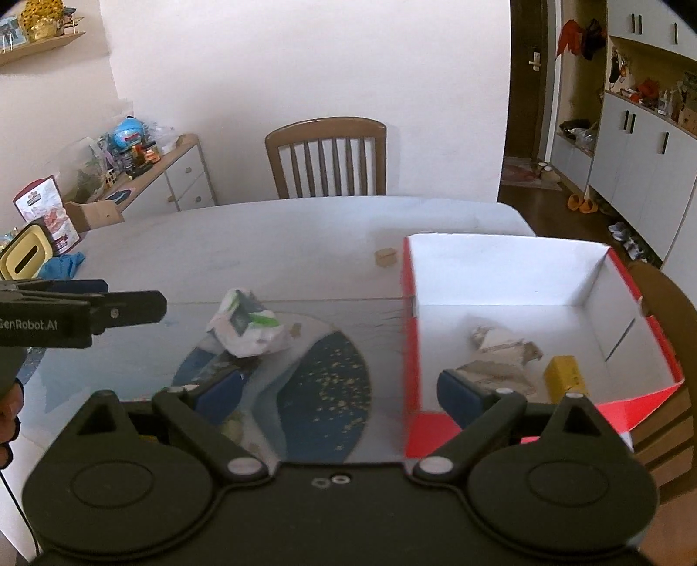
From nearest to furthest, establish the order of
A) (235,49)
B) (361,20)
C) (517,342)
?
(517,342) → (361,20) → (235,49)

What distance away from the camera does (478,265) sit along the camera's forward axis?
363 mm

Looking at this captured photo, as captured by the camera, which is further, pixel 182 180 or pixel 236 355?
pixel 182 180

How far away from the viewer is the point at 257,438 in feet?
1.009

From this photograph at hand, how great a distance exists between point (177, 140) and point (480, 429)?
145.5 centimetres

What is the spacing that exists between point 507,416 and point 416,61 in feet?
4.161

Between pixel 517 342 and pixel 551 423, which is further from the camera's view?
pixel 517 342

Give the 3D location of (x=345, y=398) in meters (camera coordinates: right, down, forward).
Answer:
(0.003, 0.106, 0.335)

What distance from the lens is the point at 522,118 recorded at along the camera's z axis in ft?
7.442

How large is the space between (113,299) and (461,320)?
369mm

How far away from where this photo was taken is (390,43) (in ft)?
2.927

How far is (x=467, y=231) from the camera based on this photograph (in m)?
0.530

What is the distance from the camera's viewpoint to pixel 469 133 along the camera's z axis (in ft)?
3.694

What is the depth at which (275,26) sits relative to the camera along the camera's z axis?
0.844 metres

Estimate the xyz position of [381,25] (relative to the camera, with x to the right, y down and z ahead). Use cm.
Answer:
(13.8, -96.5, 84.3)

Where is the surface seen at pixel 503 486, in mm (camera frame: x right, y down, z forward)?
(29, 34, 46)

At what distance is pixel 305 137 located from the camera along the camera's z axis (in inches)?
43.38

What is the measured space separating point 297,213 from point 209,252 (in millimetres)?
186

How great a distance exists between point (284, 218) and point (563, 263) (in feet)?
1.604

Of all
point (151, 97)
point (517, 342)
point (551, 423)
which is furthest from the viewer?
point (151, 97)

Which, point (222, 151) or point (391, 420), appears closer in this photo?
point (391, 420)

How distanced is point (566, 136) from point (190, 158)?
2843 millimetres

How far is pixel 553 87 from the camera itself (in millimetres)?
1897
